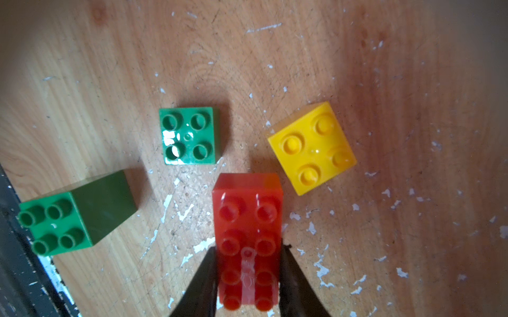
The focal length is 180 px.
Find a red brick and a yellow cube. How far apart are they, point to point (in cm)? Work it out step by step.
Red brick: at (247, 219), depth: about 7.9 cm
Yellow cube: at (311, 148), depth: about 8.7 cm
Offset across the image: about 4.3 cm
Depth offset = 8.7 - 7.9 = 0.8 cm
Straight-line distance = sqrt(offset across the image^2 + depth offset^2) = sqrt(4.3^2 + 0.8^2) = 4.4 cm
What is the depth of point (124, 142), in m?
0.126
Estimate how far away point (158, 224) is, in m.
0.136
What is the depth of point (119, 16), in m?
0.112
